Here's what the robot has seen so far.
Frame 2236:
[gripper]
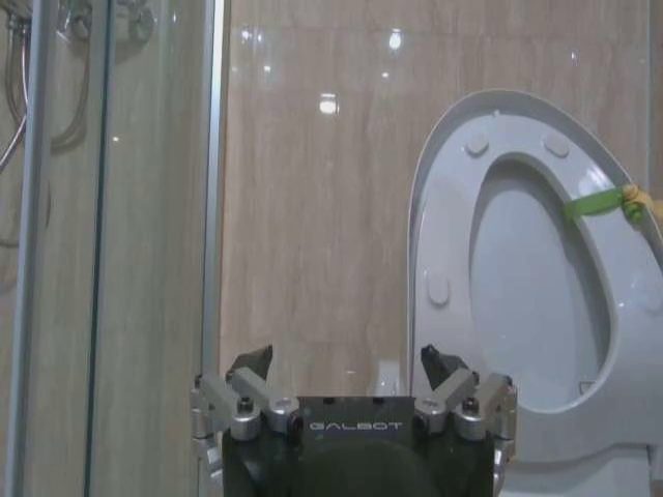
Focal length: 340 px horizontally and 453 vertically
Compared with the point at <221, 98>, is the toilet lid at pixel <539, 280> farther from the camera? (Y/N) N
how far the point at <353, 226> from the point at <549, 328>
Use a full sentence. The actual distance between the point at <353, 226> and the point at <549, 328> is close to 42.6 cm.
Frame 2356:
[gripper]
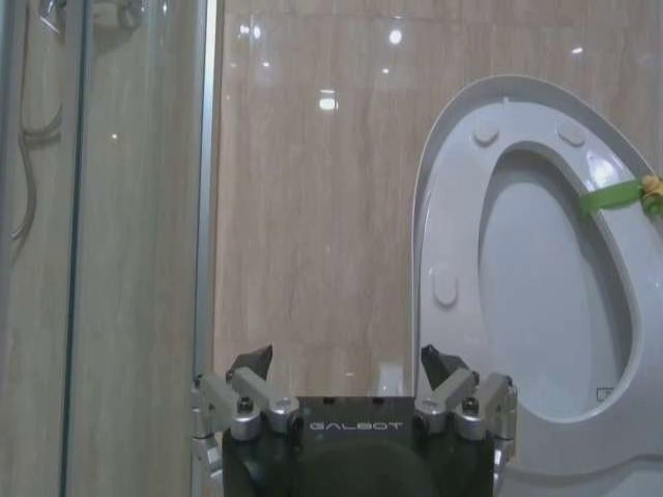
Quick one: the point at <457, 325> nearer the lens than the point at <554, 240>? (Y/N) Y
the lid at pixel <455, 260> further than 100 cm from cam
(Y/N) N
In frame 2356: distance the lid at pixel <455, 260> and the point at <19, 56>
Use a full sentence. The distance separating the lid at pixel <455, 260> and the point at <19, 56> is roughly 92.5 cm.
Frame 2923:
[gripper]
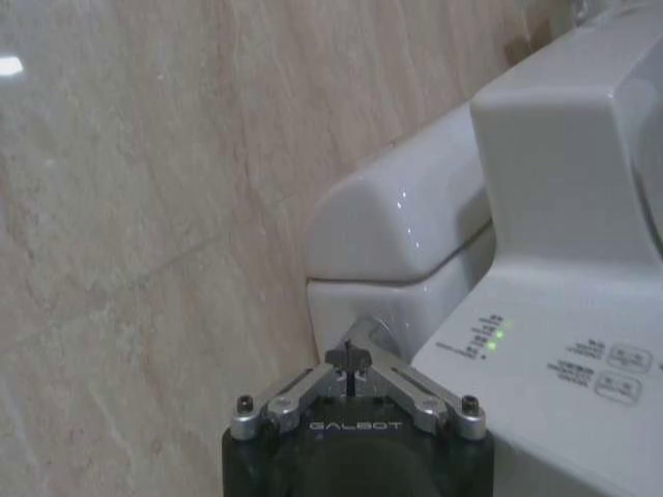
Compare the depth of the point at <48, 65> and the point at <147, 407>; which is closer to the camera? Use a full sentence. Checking the point at <48, 65> against the point at <147, 407>, the one with less depth is the point at <48, 65>.
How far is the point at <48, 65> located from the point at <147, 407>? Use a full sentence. The 3D distance between the point at <48, 65> and the point at <147, 407> comes to 22.0 cm.
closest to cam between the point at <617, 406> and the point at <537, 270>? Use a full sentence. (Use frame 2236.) Depth-wise, of the point at <617, 406> and the point at <537, 270>, the nearer is the point at <617, 406>.
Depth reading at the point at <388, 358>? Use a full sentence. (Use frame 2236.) Seen from the camera, the point at <388, 358> lies at a depth of 78.3 cm.
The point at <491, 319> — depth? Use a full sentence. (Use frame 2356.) The point at <491, 319> has a depth from the camera of 48.1 cm.
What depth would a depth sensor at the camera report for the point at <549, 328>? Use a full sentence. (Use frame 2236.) The distance between the lens and the point at <549, 328> is 51.8 cm.
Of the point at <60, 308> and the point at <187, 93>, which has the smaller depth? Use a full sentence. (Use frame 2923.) The point at <60, 308> and the point at <187, 93> differ in depth, and the closer of them is the point at <60, 308>.
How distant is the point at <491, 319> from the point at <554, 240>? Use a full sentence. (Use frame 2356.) The direct distance between the point at <554, 240> and the point at <491, 319> works out to 13.7 cm.
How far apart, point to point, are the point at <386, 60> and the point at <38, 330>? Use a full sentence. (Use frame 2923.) The point at <386, 60> and the point at <38, 330> are 46.1 cm apart.
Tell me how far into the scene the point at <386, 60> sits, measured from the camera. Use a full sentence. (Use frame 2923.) Looking through the camera, the point at <386, 60> is about 49.2 cm away.
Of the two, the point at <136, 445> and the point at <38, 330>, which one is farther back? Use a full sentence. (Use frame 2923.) Between the point at <136, 445> and the point at <38, 330>, the one lying at greater depth is the point at <136, 445>.
